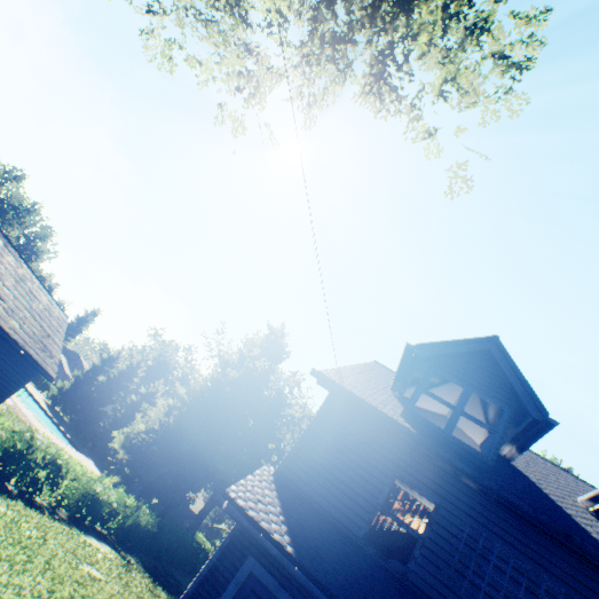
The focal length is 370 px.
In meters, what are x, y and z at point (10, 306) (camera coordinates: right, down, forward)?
(-11.41, 0.27, 13.71)

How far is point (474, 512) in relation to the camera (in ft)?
25.4

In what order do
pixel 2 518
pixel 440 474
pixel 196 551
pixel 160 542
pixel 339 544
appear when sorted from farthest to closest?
pixel 196 551 > pixel 160 542 > pixel 2 518 > pixel 440 474 > pixel 339 544

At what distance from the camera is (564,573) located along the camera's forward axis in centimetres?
714

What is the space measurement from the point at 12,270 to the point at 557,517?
18814mm

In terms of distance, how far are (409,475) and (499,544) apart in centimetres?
185

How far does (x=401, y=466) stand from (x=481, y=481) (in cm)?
152

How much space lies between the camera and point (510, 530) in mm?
7546

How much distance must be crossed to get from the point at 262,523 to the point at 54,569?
21.5ft

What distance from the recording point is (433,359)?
10250 mm

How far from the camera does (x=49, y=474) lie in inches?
565

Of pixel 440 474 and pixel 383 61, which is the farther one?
pixel 440 474

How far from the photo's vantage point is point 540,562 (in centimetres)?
723

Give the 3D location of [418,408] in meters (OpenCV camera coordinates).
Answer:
(4.64, 4.28, 15.03)

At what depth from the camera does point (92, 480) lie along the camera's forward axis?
57.9ft

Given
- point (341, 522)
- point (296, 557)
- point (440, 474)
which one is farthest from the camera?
point (440, 474)

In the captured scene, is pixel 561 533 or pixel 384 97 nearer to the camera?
pixel 561 533

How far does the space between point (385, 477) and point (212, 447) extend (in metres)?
32.0

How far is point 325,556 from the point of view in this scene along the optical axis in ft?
21.5

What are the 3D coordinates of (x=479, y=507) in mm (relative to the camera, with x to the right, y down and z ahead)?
(3570, 4171, 7790)

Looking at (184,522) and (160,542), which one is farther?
(184,522)

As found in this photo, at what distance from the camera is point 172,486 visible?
1384 inches

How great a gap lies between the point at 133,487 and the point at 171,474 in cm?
481
